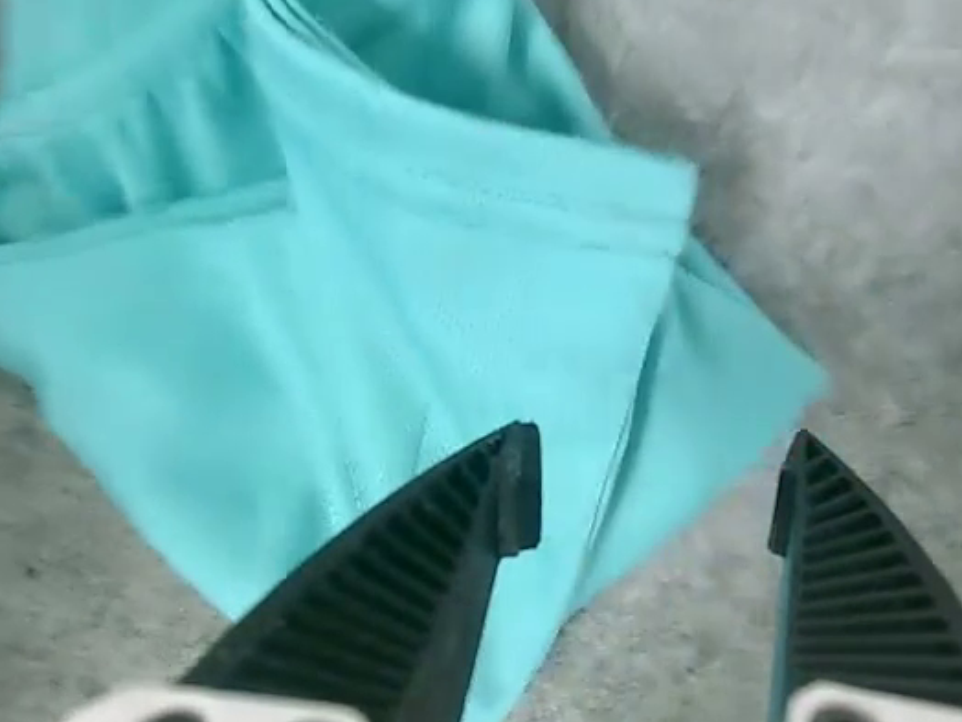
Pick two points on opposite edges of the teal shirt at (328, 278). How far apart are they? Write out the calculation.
Real span ≈ 14.6 cm
Edges: (99, 480), (572, 66)
Span in the image = √((572 − 99)² + (480 − 66)²) = 629 px
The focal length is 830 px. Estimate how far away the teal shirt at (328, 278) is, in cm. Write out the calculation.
Distance from the camera = focal length × real span / span in the image = 830 × 14.6 / 629 = 19.3 cm
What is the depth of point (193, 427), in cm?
19.6
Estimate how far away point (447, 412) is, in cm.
19.3
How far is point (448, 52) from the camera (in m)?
0.180
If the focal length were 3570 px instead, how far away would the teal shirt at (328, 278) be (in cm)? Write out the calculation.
Distance from the camera = focal length × real span / span in the image = 3570 × 14.6 / 629 = 82.9 cm
